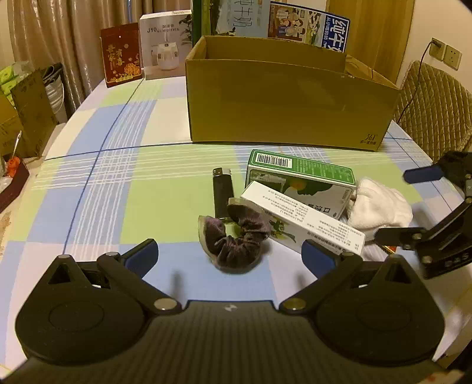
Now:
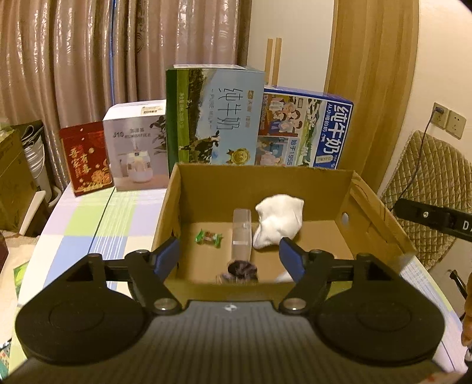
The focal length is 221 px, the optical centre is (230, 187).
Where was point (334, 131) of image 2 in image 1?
[334, 41]
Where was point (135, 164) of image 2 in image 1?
[164, 53]
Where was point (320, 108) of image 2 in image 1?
[320, 19]
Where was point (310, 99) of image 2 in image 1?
[310, 11]
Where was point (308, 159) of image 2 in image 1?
hidden
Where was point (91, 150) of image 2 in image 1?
[126, 45]
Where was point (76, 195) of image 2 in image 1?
[108, 86]
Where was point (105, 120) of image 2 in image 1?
[141, 19]
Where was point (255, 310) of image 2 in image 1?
on the gripper
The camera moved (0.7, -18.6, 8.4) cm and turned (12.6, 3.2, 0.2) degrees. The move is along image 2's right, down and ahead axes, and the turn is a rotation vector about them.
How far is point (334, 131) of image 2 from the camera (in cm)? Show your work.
Match in image 1: (334, 41)
Lens distortion: too large to triangulate
Estimated depth ≈ 56.1 cm
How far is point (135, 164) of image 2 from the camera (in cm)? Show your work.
Match in image 1: (164, 53)
Lens distortion: too large to triangulate
Estimated depth ≈ 45.5 cm
